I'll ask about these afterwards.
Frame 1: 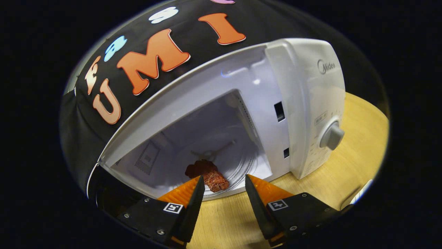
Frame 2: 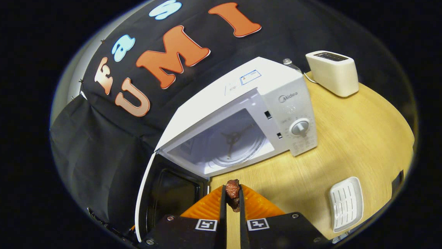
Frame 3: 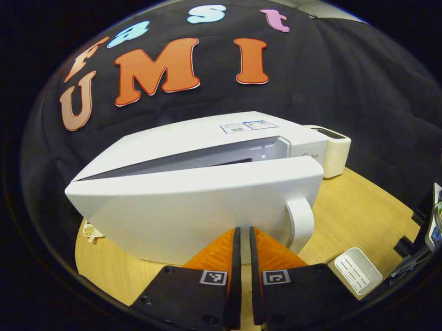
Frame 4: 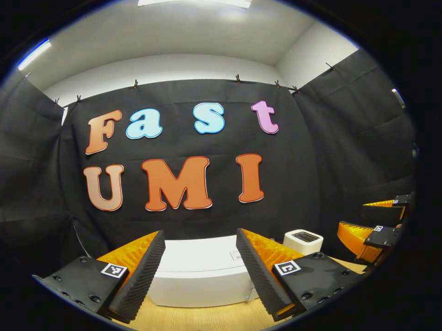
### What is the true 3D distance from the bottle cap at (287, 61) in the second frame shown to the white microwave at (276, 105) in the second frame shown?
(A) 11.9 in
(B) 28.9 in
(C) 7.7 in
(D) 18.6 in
(A)

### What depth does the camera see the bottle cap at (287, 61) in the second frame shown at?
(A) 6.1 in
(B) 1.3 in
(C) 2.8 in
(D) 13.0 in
(D)

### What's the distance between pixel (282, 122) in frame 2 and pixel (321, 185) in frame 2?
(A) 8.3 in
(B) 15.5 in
(A)

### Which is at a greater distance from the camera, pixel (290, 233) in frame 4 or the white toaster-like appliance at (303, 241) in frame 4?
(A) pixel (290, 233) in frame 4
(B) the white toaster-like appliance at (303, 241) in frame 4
(A)

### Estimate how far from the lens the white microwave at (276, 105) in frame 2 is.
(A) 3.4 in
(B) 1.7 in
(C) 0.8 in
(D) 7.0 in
(D)

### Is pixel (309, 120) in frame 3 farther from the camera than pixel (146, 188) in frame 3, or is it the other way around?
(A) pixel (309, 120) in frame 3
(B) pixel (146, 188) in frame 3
(A)

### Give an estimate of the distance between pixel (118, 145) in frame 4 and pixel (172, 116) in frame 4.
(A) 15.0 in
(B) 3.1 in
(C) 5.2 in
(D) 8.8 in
(A)

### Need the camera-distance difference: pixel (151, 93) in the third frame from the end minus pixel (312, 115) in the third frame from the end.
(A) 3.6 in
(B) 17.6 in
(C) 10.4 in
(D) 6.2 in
(B)

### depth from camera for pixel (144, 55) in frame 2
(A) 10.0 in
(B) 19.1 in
(B)

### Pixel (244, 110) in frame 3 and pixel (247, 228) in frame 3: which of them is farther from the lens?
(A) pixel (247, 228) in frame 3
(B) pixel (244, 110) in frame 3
(B)

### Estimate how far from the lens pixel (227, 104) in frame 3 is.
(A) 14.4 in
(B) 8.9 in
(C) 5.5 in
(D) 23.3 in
(D)

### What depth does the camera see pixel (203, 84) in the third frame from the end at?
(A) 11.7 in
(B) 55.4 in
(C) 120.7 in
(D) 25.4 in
(D)

